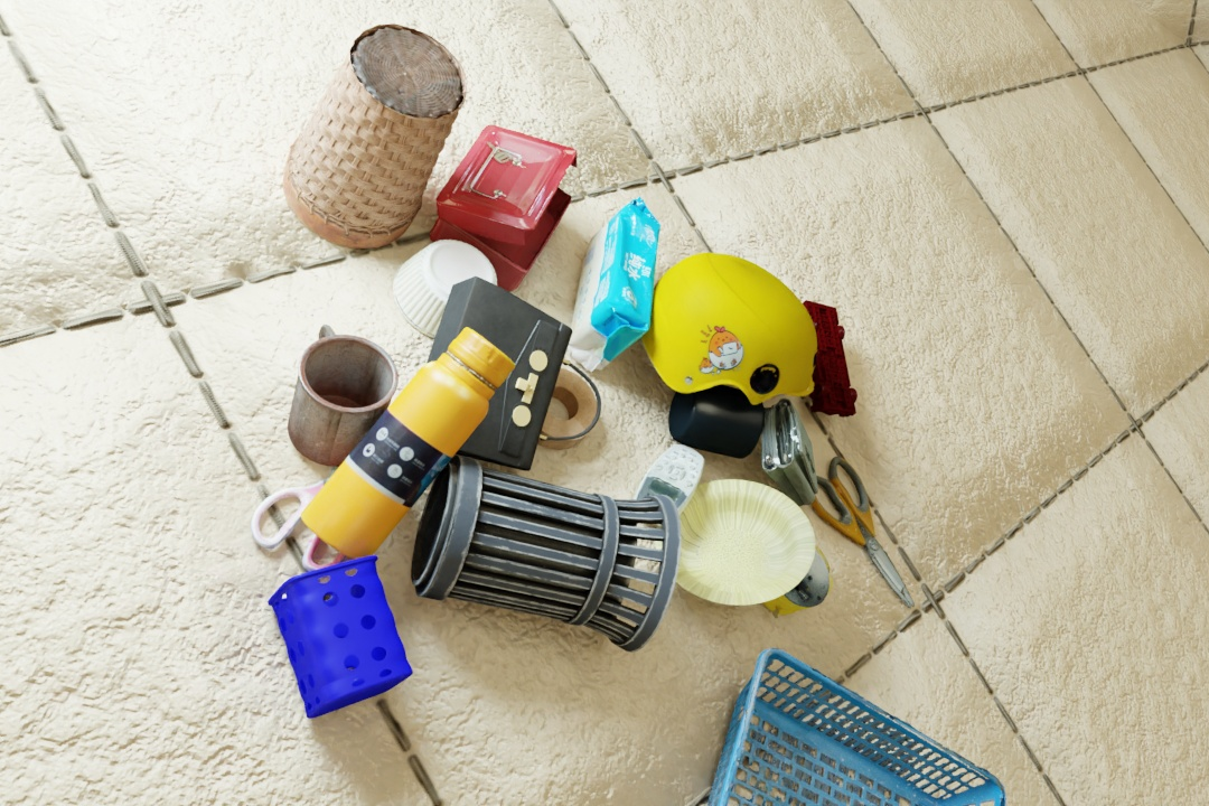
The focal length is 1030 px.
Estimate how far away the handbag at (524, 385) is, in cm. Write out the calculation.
Edge pixels: (512, 293), (463, 455)
Physical size across the line of sight ≈ 18.4 cm
Apparent size = √((512 - 463)² + (455 - 293)²) = 169 px
Depth = focal length × physical size / apparent size = 1030 × 18.4 / 169 = 112.1 cm
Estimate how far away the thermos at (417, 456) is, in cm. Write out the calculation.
Edge pixels: (487, 339), (315, 549)
Physical size across the line of sight ≈ 25.6 cm
Apparent size = √((487 - 315)² + (549 - 339)²) = 271 px
Depth = focal length × physical size / apparent size = 1030 × 25.6 / 271 = 97.3 cm
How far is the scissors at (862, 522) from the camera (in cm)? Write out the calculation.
Edge pixels: (838, 456), (907, 606)
Physical size across the line of sight ≈ 22.2 cm
Apparent size = √((907 - 838)² + (606 - 456)²) = 165 px
Depth = focal length × physical size / apparent size = 1030 × 22.2 / 165 = 138.6 cm
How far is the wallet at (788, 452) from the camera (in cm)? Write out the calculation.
Edge pixels: (779, 399), (798, 504)
Physical size across the line of sight ≈ 13.6 cm
Apparent size = √((798 - 779)² + (504 - 399)²) = 107 px
Depth = focal length × physical size / apparent size = 1030 × 13.6 / 107 = 130.9 cm
